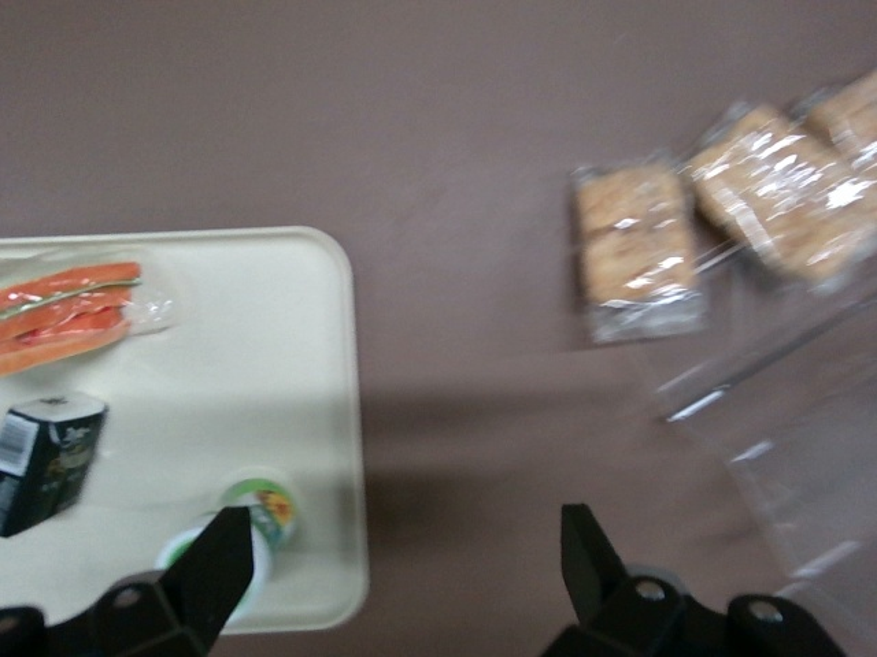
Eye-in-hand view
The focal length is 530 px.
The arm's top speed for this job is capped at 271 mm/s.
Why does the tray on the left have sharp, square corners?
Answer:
It doesn't; the tray's visible corners are rounded.
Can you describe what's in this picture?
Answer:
A pale tray on a brownish surface holds a wrapped sandwich-like item, a dark carton and small round containers, with clear-wrapped tan food and a clear plastic item to the right and black gripper fingers at the bottom.
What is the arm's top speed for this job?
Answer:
271 mm/s
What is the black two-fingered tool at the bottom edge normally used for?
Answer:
It is a gripper, used for grasping and moving objects.
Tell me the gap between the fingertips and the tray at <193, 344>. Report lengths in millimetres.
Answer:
253
